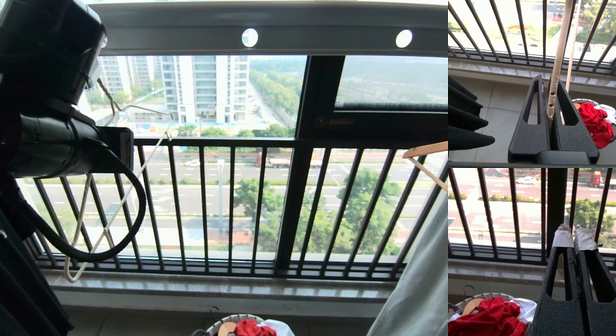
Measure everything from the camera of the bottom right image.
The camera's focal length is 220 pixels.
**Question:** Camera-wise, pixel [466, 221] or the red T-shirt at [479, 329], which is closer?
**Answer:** the red T-shirt at [479, 329]

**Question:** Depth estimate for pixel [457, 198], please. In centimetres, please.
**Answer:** 107.2 centimetres

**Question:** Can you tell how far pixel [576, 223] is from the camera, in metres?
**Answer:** 1.027 metres

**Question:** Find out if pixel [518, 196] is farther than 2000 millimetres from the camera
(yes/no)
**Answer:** no

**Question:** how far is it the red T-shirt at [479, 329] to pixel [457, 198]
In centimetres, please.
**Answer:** 62.9 centimetres

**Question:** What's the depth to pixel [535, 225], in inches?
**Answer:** 44.4 inches

